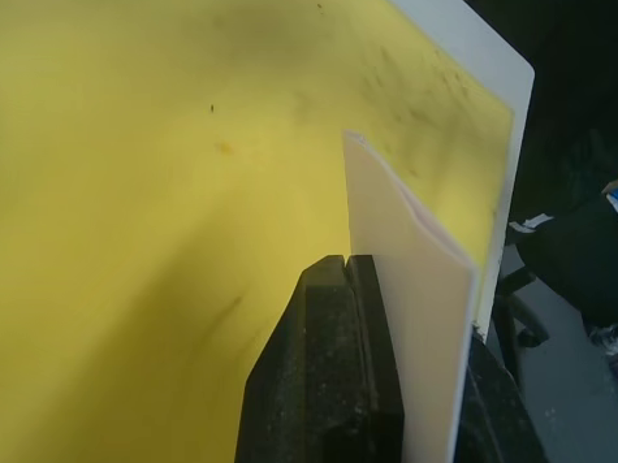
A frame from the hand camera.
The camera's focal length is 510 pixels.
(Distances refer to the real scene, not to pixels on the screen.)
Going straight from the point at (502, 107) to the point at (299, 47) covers 20.2 cm.
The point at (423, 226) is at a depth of 6.1 cm.
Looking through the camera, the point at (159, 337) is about 14.4 cm away.
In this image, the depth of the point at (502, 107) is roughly 40.2 cm.
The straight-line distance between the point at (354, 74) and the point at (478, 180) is 9.8 cm.
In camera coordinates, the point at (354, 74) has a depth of 29.5 cm.
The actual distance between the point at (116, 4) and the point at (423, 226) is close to 20.2 cm.
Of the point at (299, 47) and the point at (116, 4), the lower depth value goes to the point at (116, 4).
